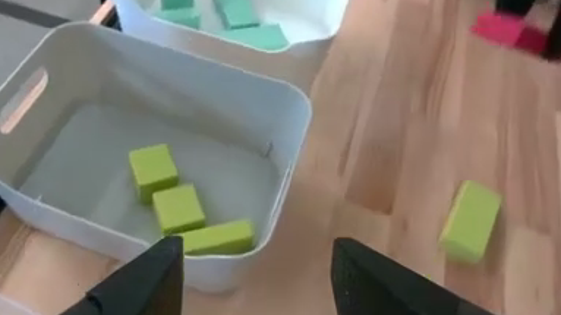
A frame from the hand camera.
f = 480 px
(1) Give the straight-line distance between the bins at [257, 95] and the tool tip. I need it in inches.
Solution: approx 9.8 inches
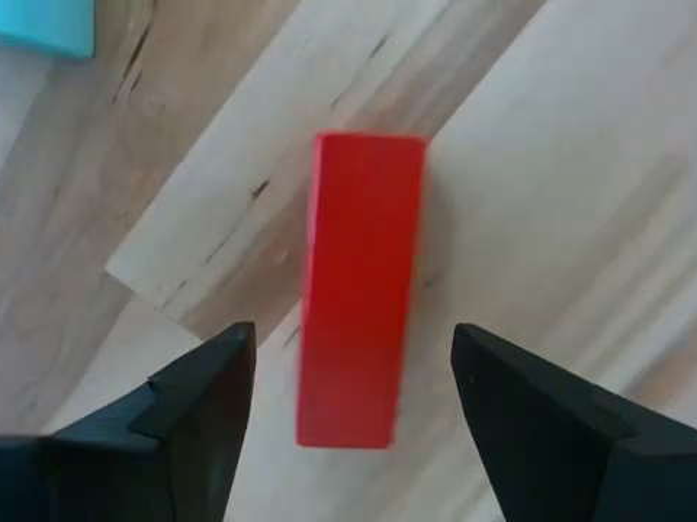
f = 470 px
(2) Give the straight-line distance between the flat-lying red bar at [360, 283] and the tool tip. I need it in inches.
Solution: approx 0.6 inches
